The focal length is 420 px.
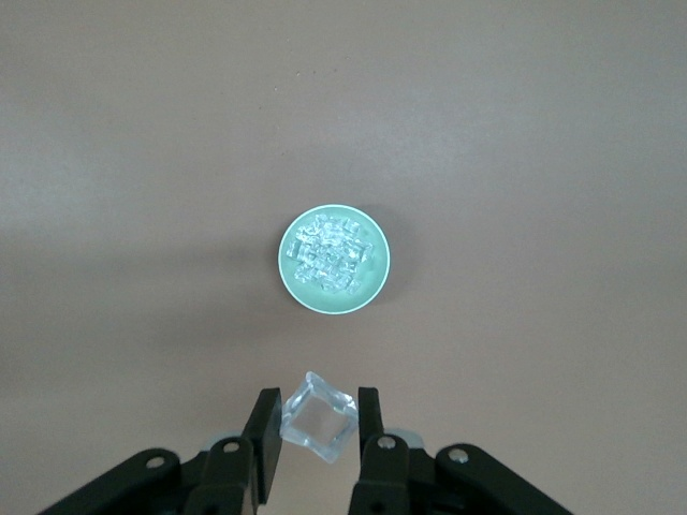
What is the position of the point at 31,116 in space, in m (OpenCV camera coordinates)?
(-0.399, -0.182, 0.523)

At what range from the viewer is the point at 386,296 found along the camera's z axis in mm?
564

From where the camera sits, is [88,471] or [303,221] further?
[88,471]

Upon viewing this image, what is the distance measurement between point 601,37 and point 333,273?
44.5 centimetres

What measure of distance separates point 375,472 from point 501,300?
1.663ft

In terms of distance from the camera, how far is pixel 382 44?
1.676 feet

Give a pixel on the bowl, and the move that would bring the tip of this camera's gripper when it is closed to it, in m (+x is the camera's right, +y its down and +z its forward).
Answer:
(289, 274), offset (-0.060, -0.041, 0.359)

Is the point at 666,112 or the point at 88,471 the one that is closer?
the point at 666,112

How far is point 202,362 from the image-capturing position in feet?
1.898

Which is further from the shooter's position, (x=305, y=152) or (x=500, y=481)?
(x=305, y=152)

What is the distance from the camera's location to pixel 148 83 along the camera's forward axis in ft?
1.697

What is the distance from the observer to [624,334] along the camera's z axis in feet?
1.884

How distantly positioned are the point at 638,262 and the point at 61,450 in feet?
2.810

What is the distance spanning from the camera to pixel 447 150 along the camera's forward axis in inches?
20.96

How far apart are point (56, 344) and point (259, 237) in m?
0.326

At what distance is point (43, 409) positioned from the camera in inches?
23.19

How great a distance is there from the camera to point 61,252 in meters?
0.552

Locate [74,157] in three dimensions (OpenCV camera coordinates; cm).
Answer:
(-35.1, -13.2, 53.2)
